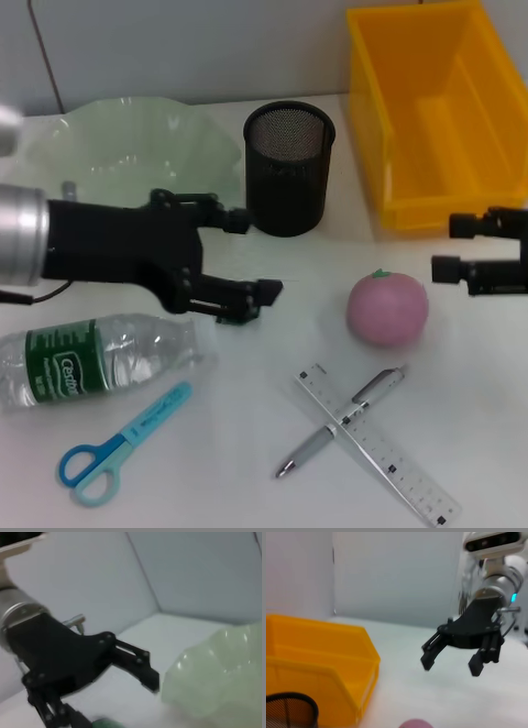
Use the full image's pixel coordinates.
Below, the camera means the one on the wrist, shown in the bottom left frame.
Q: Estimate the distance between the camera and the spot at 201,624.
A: Approx. 0.796m.
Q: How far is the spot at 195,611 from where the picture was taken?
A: Approx. 0.845m.
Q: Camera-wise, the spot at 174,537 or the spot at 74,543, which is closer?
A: The spot at 174,537.
